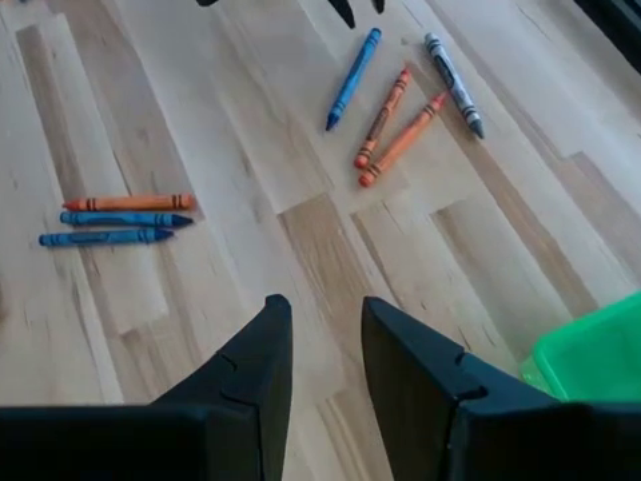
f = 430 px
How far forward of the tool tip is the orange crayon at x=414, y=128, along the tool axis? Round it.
21 cm

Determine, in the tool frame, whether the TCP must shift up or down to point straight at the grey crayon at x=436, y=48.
up

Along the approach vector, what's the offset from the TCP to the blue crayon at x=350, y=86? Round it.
23 cm

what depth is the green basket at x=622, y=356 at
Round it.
25 cm

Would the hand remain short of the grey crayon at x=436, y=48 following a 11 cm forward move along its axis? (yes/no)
yes

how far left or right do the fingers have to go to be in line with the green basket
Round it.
18 cm to the right

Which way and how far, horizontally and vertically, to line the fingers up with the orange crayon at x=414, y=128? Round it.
7 cm to the right and 2 cm up

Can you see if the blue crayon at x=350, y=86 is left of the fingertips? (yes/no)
no

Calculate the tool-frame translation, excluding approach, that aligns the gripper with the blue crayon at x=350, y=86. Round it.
3 cm to the right and 5 cm up

